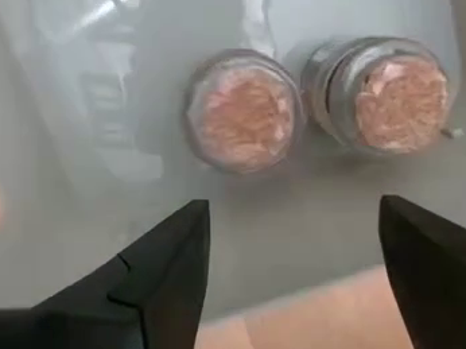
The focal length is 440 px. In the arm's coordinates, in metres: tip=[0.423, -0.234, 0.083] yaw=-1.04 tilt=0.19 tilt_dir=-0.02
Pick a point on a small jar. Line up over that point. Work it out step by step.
Small jar: pixel (376, 88)
Spot straight below the gripper: (252, 144)
Error right in the picture ≈ 0.029 m
Error up in the picture ≈ 0.030 m
Picture right, in the arm's axes = (cos(yaw), sin(yaw)) = (cos(-1.04), sin(-1.04)) = (0.506, -0.862)
Picture up, in the arm's axes = (-sin(yaw), cos(yaw)) = (0.862, 0.506)
Move = error right · picture right + error up · picture up = 0.029 · (0.506, -0.862) + 0.030 · (0.862, 0.506) = (0.041, -0.010) m
Target = tip + move = (0.423, -0.234) + (0.041, -0.010) = (0.464, -0.244) m
Length of the move = √(0.041² + (-0.010)²) = 0.042 m
Lined up before the move (within 0.02 m)? 0.042 ≥ 0.02, so no
